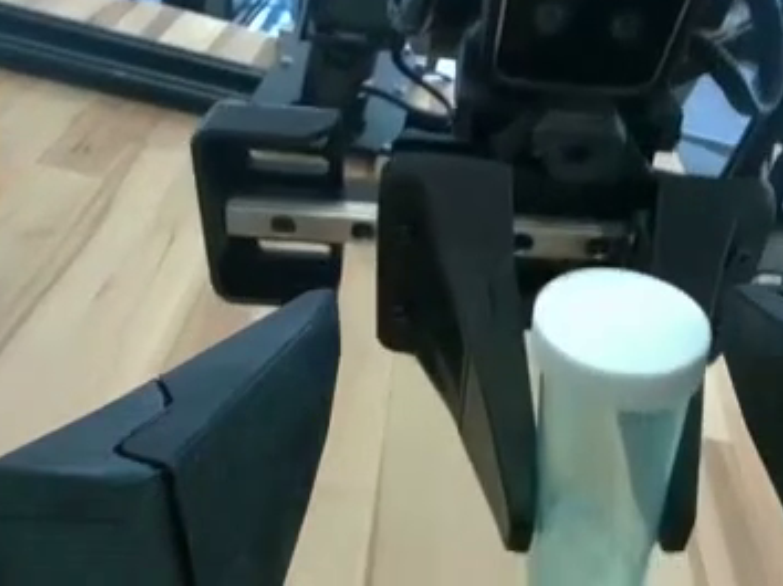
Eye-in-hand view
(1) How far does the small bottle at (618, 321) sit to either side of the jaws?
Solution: Right: 1.3 cm.
